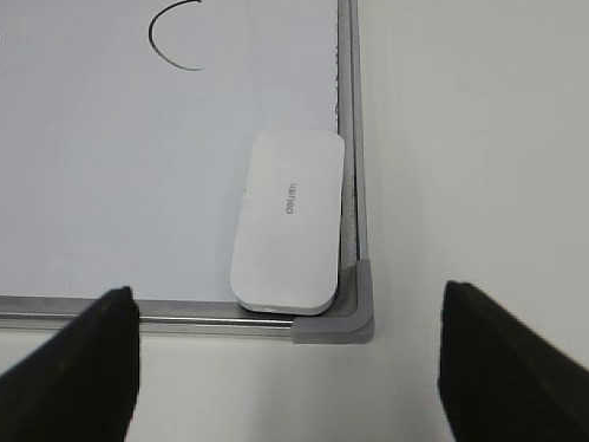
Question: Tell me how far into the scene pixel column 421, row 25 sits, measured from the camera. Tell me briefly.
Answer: 478 millimetres or so.

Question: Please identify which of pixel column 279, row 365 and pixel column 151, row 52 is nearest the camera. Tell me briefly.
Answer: Pixel column 279, row 365 is the nearer one.

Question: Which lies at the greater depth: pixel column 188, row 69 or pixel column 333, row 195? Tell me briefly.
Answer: The farther one is pixel column 188, row 69.

